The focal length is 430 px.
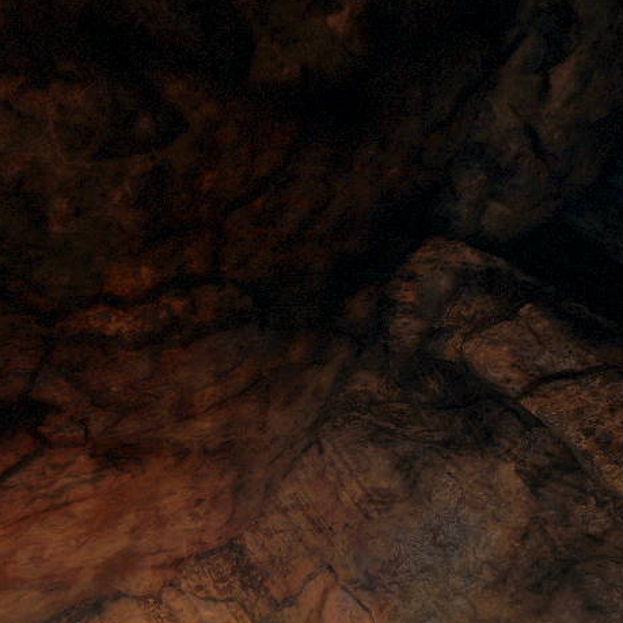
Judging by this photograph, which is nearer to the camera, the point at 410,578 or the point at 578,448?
the point at 578,448

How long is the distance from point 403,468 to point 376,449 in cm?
46

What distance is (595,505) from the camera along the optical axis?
4774 mm

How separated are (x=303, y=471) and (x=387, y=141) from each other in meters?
5.05

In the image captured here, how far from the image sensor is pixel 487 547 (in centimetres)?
536

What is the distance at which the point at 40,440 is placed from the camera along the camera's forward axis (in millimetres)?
3694

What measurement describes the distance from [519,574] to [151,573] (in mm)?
5225

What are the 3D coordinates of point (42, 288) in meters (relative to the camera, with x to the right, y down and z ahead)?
(-1.80, -0.15, 2.82)

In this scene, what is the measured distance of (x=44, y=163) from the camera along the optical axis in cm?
240

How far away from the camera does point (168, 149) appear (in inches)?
107

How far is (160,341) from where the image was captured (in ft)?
11.8

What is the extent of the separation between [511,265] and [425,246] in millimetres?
837

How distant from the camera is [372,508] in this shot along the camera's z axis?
260 inches

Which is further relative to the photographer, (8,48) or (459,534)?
(459,534)

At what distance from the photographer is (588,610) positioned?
5.12 metres

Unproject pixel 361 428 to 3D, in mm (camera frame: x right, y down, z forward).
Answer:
(691, 1645, 6105)

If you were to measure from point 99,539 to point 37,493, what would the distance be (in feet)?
6.14

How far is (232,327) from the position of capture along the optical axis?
3871 millimetres

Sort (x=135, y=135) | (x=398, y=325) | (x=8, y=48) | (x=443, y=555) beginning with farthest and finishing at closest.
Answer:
(x=443, y=555), (x=398, y=325), (x=135, y=135), (x=8, y=48)

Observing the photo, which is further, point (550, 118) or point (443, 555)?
point (443, 555)

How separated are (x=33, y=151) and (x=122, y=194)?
0.53 metres

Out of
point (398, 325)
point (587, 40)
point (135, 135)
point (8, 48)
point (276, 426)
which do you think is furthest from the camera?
point (276, 426)

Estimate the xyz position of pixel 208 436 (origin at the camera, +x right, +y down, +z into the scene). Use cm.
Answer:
(-120, 144, 492)
